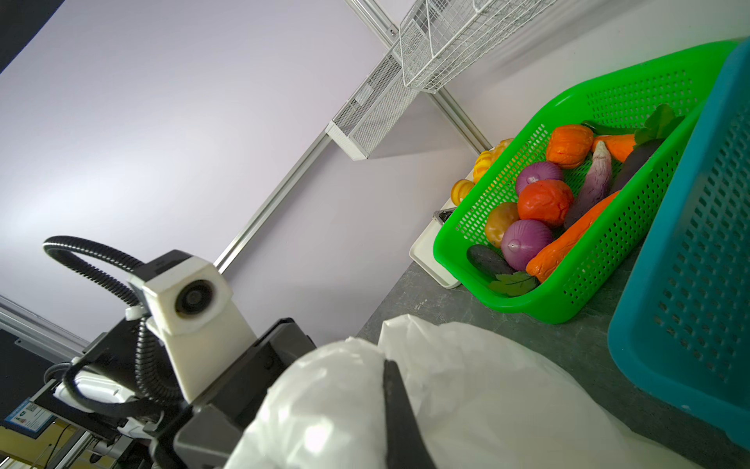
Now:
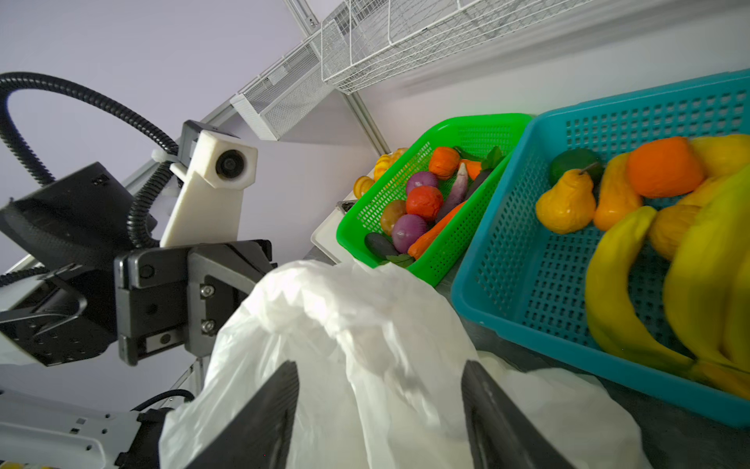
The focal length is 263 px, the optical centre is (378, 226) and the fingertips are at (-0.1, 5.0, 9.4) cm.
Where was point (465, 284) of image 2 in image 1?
[635, 329]
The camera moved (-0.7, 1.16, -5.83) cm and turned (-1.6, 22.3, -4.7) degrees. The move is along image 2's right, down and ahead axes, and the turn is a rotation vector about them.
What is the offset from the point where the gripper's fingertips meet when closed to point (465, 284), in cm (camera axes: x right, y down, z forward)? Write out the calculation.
Same point in image 1: (635, 329)
Lens distortion: small
Corrected for the turn = (635, 329) rotated by (1.6, -22.3, 4.7) degrees = (477, 311)
Disparity in y = 311 - 284 = 27 px
Pixels from centre = 311 - 226 = 85 px
Depth = (focal length * move down - pixels from centre * move ahead) / disparity = (263 * 1.16 - 85 * (-5.83)) / 27 = (305.08 - (-495.55)) / 27 = 800.63 / 27 = 29.7 cm
Right of the camera: about 9.8 cm
Down from the camera: about 6.2 cm
Offset = (right, down, depth) - fingertips = (9.8, 6.2, 29.7) - (-0.1, 5.0, 9.4) = (9.9, 1.2, 20.3) cm
Between the fingers? no
